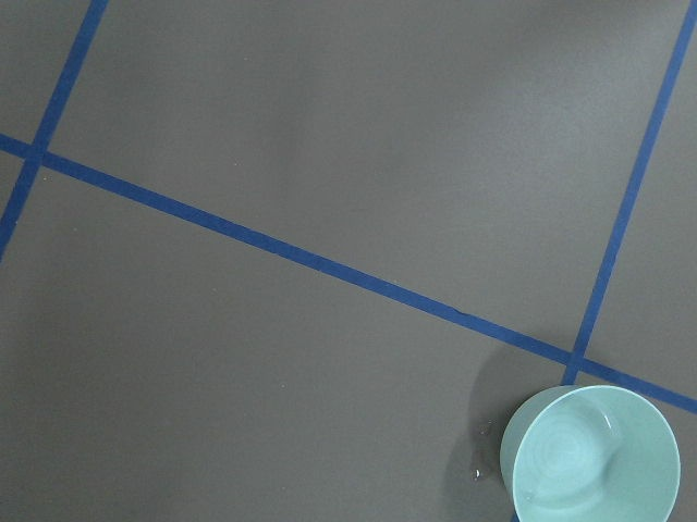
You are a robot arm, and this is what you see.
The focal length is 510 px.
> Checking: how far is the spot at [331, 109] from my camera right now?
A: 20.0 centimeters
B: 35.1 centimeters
B
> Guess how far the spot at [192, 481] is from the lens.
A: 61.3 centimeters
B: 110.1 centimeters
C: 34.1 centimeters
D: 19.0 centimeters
C
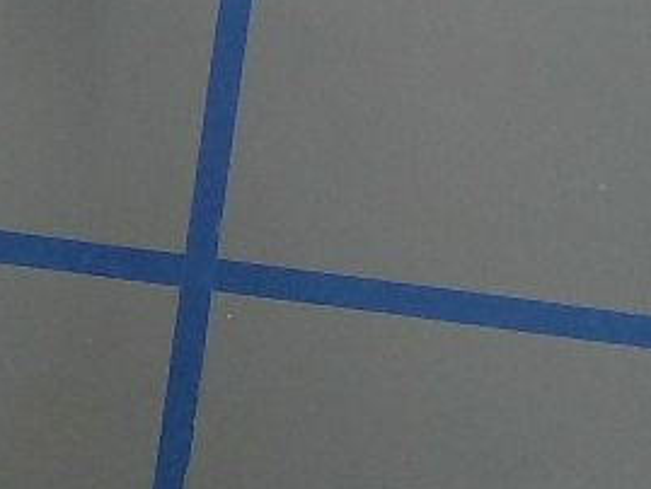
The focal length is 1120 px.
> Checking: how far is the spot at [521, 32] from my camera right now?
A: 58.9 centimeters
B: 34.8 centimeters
B
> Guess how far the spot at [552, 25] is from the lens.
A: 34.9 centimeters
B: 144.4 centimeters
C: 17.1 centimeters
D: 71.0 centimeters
A
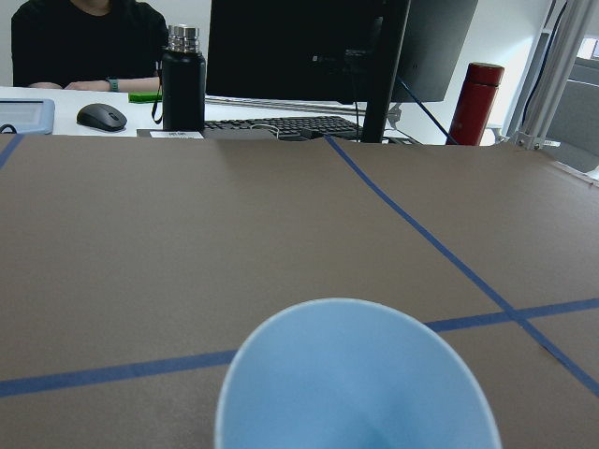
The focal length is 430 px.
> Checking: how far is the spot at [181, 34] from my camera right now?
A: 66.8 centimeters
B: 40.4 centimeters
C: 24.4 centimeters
A
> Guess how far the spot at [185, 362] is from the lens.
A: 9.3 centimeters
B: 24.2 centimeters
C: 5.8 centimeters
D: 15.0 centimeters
B
